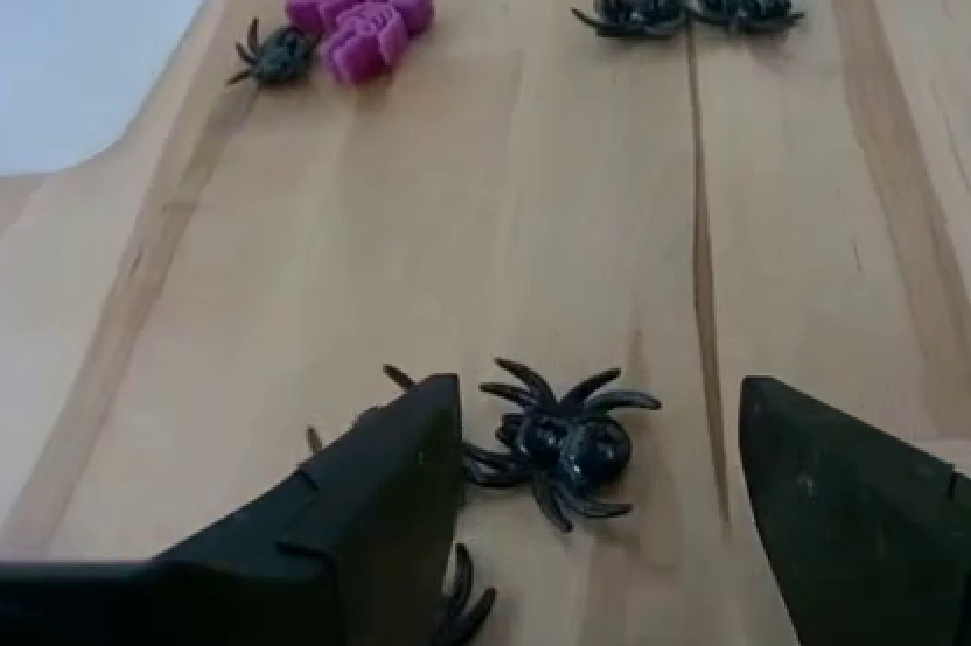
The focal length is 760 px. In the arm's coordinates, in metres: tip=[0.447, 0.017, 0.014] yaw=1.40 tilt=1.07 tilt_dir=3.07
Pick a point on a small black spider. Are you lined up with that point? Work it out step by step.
Small black spider: pixel (563, 444)
Going straight down, the gripper lands at: (615, 460)
Gap right in the picture: about -0.009 m
Gap up in the picture: about 0.004 m
Picture right, in the arm's axes = (cos(yaw), sin(yaw)) = (cos(1.40), sin(1.40)) = (0.170, 0.985)
Picture up, in the arm's axes = (-sin(yaw), cos(yaw)) = (-0.985, 0.170)
Move = gap right * picture right + gap up * picture up = -0.009 * (0.170, 0.985) + 0.004 * (-0.985, 0.170) = (-0.005, -0.008) m
New position = tip + move = (0.447, 0.017) + (-0.005, -0.008) = (0.442, 0.009) m
Distance to move = sqrt((-0.005)^2 + (-0.008)^2) = 0.009 m
Lined up (within 0.02 m)? 0.009 < 0.02, so yes
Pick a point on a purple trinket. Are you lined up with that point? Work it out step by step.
Purple trinket: pixel (365, 22)
Going straight down, the gripper lands at: (615, 460)
Gap right in the picture: about -0.056 m
Gap up in the picture: about 0.125 m
Picture right, in the arm's axes = (cos(yaw), sin(yaw)) = (cos(1.40), sin(1.40)) = (0.170, 0.985)
Picture up, in the arm's axes = (-sin(yaw), cos(yaw)) = (-0.985, 0.170)
Move = gap right * picture right + gap up * picture up = -0.056 * (0.170, 0.985) + 0.125 * (-0.985, 0.170) = (-0.133, -0.034) m
New position = tip + move = (0.447, 0.017) + (-0.133, -0.034) = (0.314, -0.017) m
Distance to move = sqrt((-0.133)^2 + (-0.034)^2) = 0.137 m
Lined up (within 0.02 m)? 0.137 >= 0.02, so no
